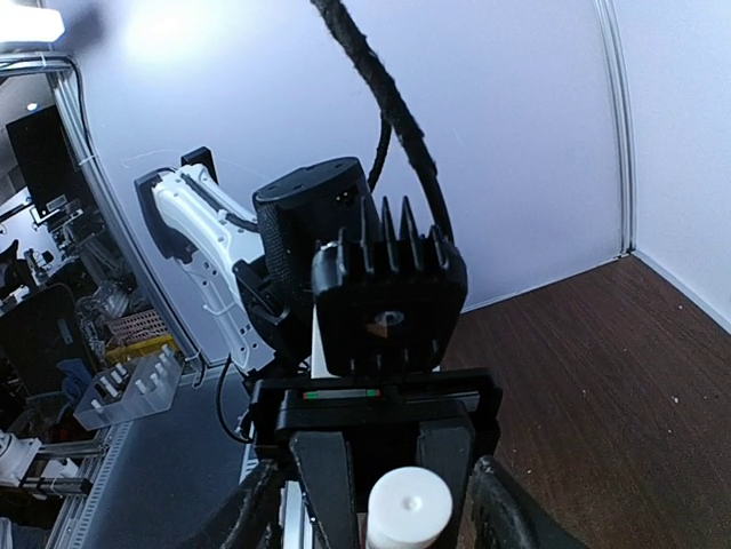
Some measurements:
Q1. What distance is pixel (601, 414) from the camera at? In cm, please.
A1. ~44.3 centimetres

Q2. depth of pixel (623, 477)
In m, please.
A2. ~0.354 metres

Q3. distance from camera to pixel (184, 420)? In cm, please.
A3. ~68.3 centimetres

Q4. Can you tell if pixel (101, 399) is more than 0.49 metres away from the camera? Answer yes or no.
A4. Yes

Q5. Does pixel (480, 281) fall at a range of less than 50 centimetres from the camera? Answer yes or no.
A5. No

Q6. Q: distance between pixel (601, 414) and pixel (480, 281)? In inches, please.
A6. ~14.7 inches

